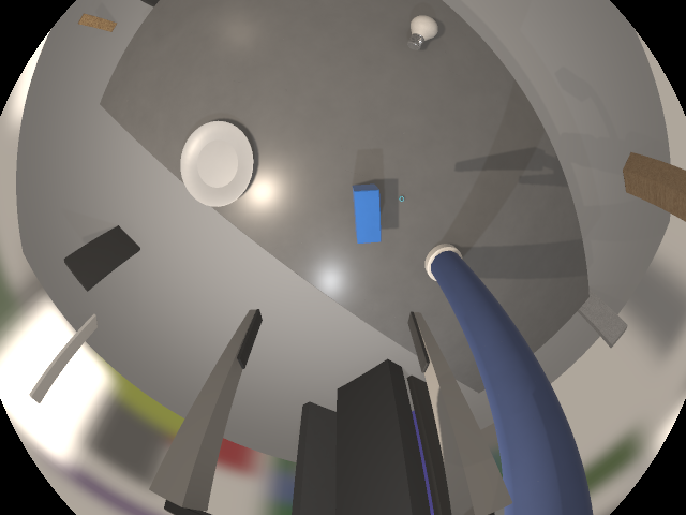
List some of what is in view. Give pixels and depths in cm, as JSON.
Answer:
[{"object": "bulb", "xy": [421, 31], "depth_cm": 25.1}, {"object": "plate", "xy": [217, 163], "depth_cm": 39.5}, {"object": "block", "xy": [367, 214], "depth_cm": 38.5}]

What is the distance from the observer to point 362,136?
15.18 inches

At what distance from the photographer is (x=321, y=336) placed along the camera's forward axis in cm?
152.8

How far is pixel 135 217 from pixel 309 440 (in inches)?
89.16

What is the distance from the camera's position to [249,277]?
1313 mm

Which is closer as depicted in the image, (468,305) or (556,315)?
(468,305)

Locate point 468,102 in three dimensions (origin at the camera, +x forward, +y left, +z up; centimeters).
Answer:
(34.2, -25.4, 31.2)

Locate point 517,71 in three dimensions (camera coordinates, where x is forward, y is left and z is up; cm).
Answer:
(73.3, -99.6, 106.3)

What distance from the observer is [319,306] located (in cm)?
140.7

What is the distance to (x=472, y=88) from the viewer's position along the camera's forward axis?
0.327 m

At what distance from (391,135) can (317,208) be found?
0.665 ft

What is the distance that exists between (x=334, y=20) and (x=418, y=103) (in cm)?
23.7

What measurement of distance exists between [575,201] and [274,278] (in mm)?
2217

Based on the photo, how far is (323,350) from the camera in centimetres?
159.5

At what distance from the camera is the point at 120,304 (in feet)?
4.824

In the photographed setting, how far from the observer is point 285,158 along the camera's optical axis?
15.81 inches

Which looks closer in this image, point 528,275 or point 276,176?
point 276,176

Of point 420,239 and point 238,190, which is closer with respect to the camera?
point 238,190
